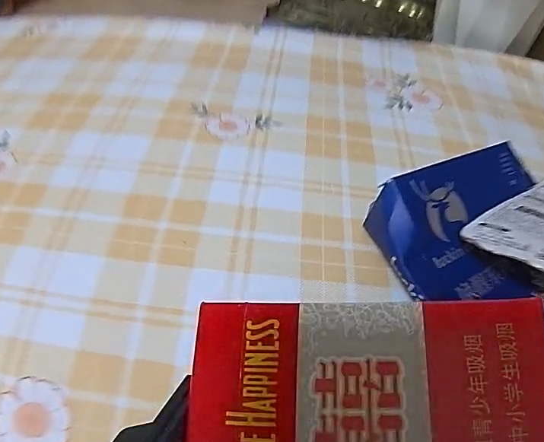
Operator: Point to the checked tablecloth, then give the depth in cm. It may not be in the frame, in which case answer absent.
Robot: (x=74, y=240), 24.6 centimetres
